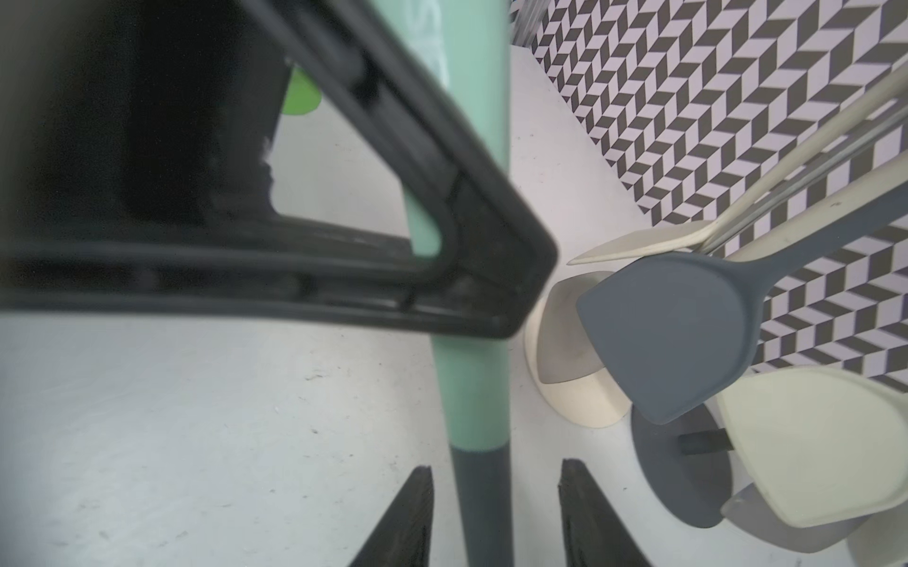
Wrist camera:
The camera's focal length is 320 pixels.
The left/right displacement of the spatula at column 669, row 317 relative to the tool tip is 11cm right.
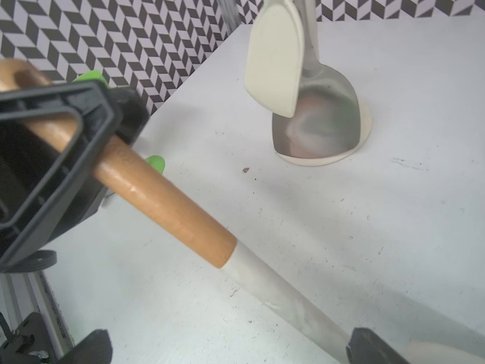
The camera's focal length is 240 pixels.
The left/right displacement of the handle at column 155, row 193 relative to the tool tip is 3cm left.
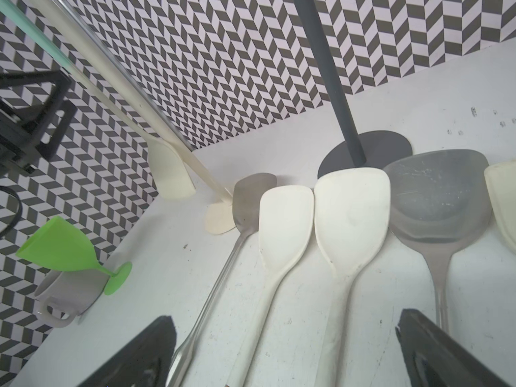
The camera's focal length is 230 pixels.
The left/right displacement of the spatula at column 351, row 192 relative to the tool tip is 9cm right.
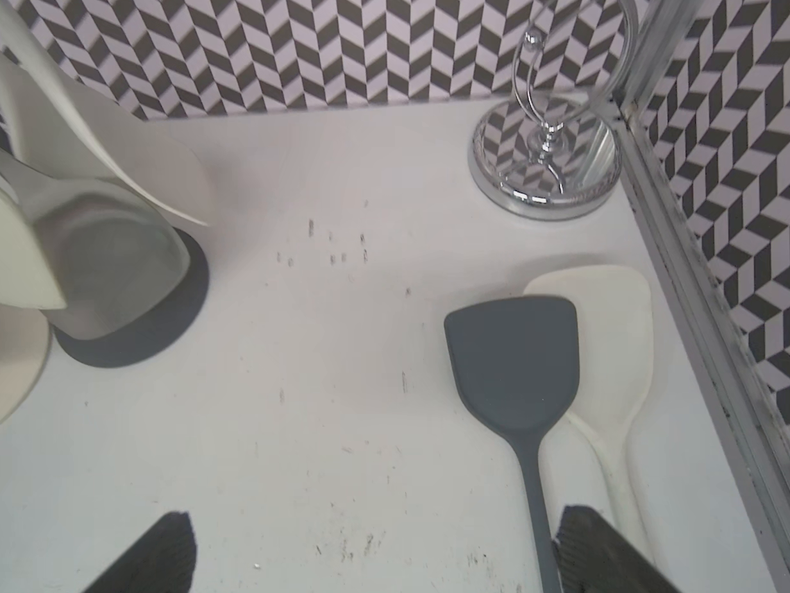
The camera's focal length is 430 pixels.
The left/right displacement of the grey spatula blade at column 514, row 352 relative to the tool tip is 11cm right.
